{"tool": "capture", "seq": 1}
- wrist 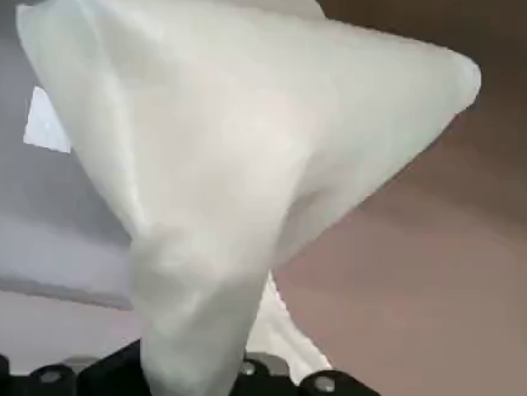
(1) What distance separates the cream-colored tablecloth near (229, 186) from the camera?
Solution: 0.123 m.
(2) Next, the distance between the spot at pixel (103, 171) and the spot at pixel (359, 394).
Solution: 0.079 m.
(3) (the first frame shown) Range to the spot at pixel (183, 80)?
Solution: 0.117 m.
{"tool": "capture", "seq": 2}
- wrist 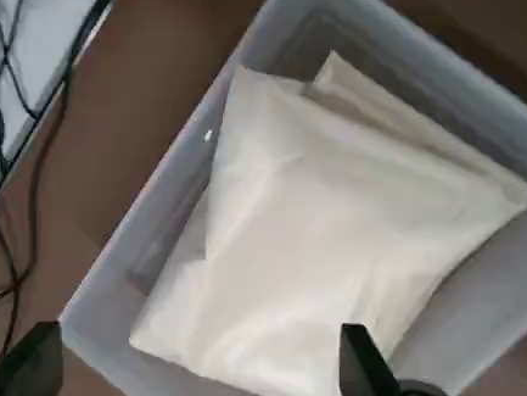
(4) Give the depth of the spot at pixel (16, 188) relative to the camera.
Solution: 0.455 m.
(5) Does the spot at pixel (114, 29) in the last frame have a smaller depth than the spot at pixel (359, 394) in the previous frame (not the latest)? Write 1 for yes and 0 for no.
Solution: 0
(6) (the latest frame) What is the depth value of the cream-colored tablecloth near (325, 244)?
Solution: 0.342 m.
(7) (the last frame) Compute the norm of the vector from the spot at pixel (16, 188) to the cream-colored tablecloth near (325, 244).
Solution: 0.315 m.
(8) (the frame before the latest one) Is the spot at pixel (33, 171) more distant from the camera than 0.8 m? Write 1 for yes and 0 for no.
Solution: 0
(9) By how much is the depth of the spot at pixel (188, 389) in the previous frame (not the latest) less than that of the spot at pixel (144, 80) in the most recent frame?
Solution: 0.294 m.
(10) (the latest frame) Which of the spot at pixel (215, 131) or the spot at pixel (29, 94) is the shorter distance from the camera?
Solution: The spot at pixel (215, 131).
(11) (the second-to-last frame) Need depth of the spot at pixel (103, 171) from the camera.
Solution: 0.118 m.
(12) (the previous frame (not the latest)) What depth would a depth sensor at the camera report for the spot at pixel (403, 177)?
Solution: 0.447 m.
